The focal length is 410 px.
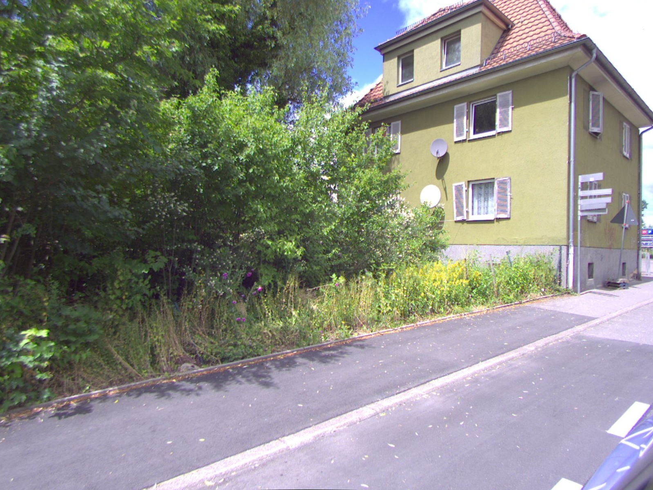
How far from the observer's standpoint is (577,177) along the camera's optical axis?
495 inches

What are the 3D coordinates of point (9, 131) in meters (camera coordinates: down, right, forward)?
(-0.94, -2.73, 3.35)

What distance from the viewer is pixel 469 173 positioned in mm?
14435

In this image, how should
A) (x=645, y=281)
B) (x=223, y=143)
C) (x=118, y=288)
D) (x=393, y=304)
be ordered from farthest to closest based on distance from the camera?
(x=645, y=281), (x=393, y=304), (x=223, y=143), (x=118, y=288)

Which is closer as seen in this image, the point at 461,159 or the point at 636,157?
the point at 461,159

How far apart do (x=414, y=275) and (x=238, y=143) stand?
4138mm

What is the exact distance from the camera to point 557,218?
12.4 meters

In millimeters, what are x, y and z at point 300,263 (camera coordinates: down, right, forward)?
(296, -451, 6794)

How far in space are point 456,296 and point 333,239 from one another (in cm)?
283

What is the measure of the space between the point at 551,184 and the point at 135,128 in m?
11.9

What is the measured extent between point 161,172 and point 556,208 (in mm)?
11487

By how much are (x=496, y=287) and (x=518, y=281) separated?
1304mm

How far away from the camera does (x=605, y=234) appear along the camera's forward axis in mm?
14502

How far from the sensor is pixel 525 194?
1308 centimetres

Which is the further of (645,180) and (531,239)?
(645,180)

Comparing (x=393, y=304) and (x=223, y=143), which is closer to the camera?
(x=223, y=143)

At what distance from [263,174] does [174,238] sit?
1723 mm

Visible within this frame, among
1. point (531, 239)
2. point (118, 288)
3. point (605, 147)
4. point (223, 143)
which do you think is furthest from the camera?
point (605, 147)

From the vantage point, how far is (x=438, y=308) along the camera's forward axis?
26.5ft

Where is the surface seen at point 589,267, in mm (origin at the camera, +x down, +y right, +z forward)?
(689, 8421, 13407)

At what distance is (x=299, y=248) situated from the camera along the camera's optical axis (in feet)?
19.8

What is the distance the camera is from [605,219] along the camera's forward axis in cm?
1456

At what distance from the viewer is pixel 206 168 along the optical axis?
576 centimetres
